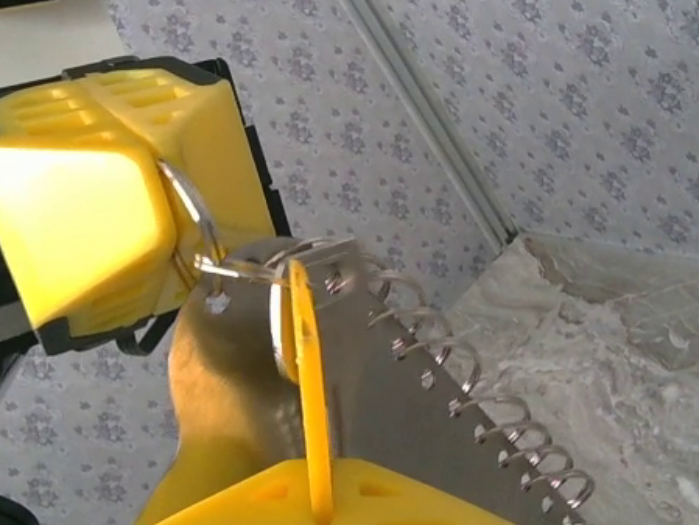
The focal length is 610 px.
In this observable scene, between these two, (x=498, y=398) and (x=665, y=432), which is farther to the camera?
(x=498, y=398)

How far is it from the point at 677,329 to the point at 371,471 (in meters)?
0.706

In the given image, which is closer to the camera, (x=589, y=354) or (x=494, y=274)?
(x=589, y=354)

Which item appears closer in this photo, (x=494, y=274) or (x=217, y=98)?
(x=217, y=98)

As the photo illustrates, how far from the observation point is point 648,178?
2.402 feet

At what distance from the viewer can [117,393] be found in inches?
31.04

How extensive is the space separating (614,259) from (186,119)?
0.826 meters

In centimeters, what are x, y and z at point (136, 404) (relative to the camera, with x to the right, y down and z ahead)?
(-28.7, 19.1, 80.2)

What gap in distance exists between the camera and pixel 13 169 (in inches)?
3.83

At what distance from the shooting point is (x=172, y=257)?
0.327 ft

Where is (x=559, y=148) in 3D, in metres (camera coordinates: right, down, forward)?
(0.275, -0.149, 0.810)

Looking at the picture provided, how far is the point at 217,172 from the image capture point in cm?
10.7

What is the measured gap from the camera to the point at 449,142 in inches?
37.65

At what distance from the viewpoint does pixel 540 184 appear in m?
0.899

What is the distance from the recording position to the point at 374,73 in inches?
35.45

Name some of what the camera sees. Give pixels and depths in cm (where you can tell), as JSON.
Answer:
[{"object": "key", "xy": [313, 371], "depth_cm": 7.9}, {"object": "keyring", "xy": [201, 221]}]

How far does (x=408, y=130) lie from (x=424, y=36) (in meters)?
0.147

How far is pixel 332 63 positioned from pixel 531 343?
47.3cm
